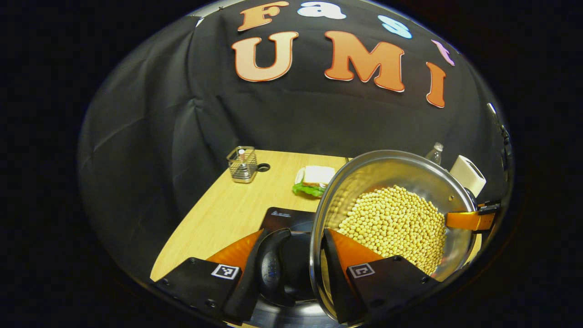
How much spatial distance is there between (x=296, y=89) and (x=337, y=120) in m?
0.227

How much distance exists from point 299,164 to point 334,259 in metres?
0.530

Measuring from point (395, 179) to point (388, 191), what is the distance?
29mm

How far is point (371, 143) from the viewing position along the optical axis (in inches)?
22.99

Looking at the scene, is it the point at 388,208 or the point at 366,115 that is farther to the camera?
the point at 366,115

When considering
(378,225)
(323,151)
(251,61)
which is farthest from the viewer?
(323,151)

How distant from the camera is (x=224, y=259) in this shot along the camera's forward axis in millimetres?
72

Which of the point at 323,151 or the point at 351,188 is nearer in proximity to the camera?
the point at 351,188

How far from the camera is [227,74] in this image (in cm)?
50.9

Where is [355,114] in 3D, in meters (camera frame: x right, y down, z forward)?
(0.264, -0.238, 0.533)

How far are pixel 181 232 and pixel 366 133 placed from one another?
0.806 m

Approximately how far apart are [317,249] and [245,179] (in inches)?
16.83

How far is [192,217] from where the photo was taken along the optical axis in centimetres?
34.4

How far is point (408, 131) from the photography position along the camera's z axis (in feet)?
1.569

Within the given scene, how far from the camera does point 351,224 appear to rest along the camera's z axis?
17.6cm

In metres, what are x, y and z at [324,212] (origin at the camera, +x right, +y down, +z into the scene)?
(0.030, 0.051, 0.127)

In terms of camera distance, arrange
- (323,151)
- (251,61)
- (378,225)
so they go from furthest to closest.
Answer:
(323,151), (251,61), (378,225)

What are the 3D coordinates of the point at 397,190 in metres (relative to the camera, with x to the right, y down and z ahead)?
(0.192, 0.055, 0.212)

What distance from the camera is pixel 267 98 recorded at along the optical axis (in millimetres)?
584

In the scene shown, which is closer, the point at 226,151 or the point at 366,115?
the point at 366,115

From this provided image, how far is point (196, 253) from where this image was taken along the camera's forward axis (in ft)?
0.787

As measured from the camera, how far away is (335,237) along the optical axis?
11.1cm

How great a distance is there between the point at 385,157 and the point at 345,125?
44.1 centimetres
